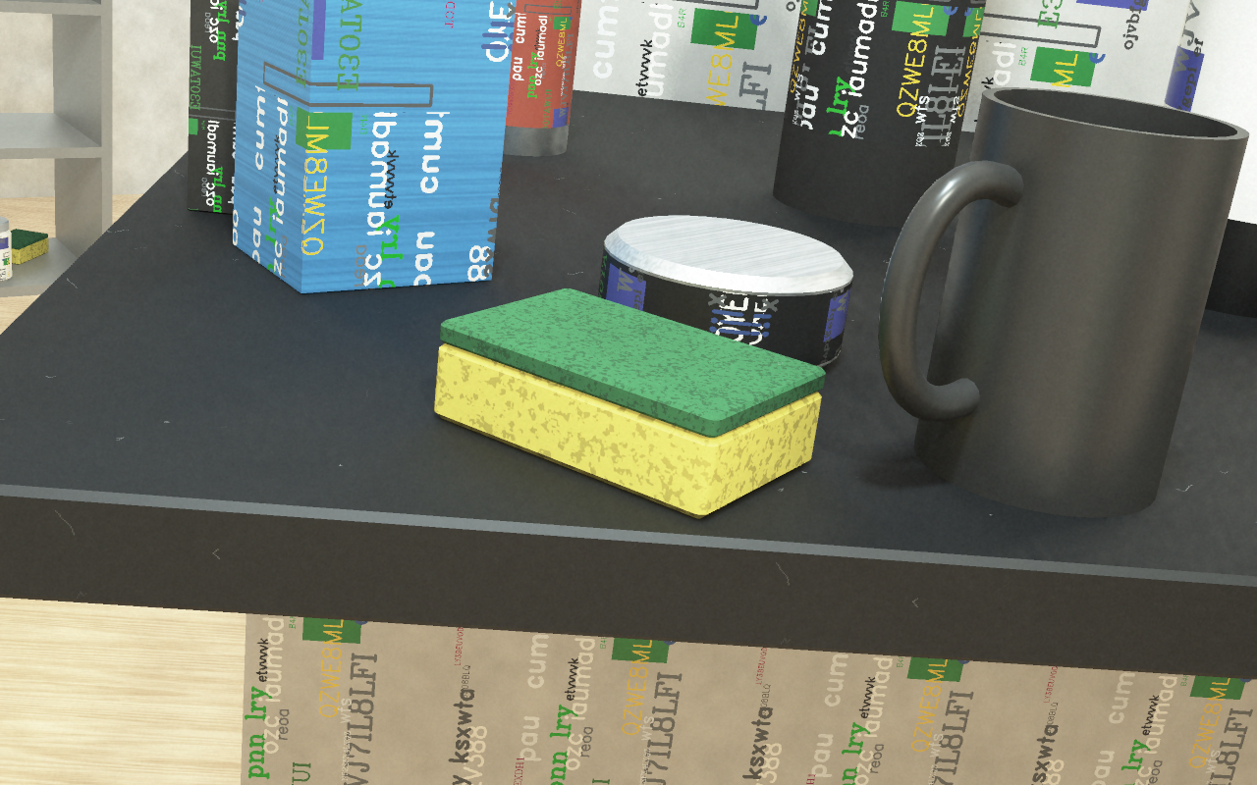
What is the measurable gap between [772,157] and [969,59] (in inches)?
6.65

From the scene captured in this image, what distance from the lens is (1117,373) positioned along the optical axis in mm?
394

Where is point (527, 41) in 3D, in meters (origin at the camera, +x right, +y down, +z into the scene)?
(-0.051, -0.179, 0.763)

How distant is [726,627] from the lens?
1.233ft

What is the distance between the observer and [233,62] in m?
0.581

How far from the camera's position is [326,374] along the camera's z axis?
444 millimetres

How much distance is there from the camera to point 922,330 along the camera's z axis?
563 mm

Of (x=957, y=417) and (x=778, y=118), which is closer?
(x=957, y=417)

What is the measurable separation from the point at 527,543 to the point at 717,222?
206 millimetres

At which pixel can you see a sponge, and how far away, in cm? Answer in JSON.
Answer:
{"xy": [629, 397], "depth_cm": 37.9}

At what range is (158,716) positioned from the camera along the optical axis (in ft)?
5.469

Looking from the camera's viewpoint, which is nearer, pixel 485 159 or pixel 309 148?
pixel 309 148

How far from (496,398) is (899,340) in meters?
0.108

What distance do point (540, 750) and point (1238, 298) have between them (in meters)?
0.730

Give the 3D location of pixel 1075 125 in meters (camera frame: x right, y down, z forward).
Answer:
(0.113, -0.067, 0.377)

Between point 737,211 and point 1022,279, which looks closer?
point 1022,279

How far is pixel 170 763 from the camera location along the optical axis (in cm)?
158.8

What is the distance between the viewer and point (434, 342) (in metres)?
0.483

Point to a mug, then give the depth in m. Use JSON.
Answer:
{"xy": [1062, 297], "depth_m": 0.389}
